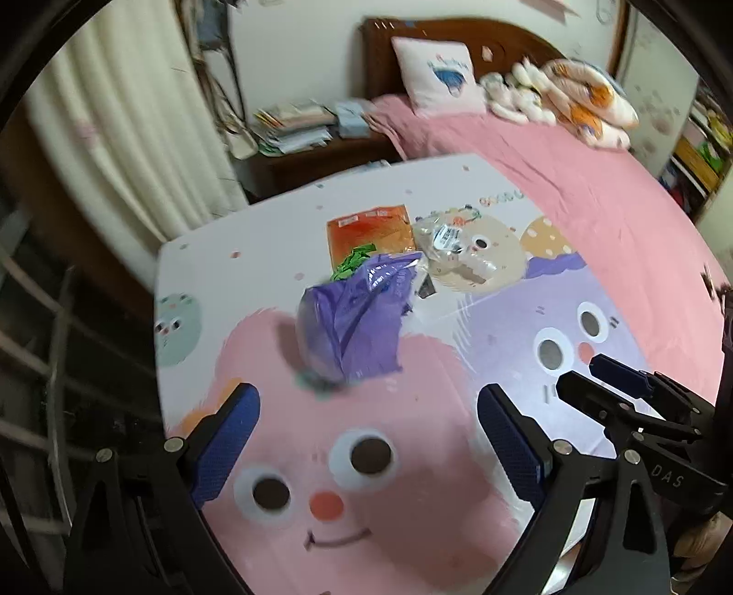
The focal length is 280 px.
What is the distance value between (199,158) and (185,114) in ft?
0.371

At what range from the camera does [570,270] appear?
361 mm

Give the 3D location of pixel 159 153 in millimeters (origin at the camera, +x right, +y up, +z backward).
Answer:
(-342, 258, -320)

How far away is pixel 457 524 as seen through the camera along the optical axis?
21.3cm

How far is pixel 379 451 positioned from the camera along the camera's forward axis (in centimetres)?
25.5

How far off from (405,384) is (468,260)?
7.52 inches

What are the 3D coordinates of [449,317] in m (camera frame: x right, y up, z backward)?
(0.099, -0.010, -0.326)

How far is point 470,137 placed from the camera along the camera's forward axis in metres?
0.797

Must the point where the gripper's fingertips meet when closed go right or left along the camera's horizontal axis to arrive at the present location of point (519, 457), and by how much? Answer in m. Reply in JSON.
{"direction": "right", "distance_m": 0.048}

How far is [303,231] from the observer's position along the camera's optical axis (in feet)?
1.308

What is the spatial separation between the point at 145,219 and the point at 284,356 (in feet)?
1.130

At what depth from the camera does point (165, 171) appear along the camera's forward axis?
347 millimetres

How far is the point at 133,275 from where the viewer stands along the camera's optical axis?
1.282 ft

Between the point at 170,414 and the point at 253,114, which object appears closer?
the point at 170,414

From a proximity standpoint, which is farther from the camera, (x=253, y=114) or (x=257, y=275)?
(x=253, y=114)

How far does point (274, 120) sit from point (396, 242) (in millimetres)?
812

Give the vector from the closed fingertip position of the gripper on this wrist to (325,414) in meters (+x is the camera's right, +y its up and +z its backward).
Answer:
(-0.040, -0.074, -0.144)

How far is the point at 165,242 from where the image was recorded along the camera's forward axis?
0.405m

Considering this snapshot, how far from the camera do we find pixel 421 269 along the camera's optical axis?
0.949ft

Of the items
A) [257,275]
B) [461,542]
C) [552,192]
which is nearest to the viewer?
[461,542]

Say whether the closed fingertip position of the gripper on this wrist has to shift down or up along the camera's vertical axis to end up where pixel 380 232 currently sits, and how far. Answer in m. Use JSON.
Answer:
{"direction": "up", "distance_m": 0.132}

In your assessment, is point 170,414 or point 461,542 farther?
point 170,414

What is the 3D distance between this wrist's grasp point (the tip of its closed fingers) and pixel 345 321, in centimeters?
12.3

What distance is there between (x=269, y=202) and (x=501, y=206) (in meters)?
0.399

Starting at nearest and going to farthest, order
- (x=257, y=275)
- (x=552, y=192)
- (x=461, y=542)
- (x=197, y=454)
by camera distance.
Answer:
(x=197, y=454), (x=461, y=542), (x=257, y=275), (x=552, y=192)

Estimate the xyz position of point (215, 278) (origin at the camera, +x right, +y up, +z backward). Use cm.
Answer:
(-21.5, 4.3, -36.2)

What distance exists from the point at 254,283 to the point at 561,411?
16.73 inches
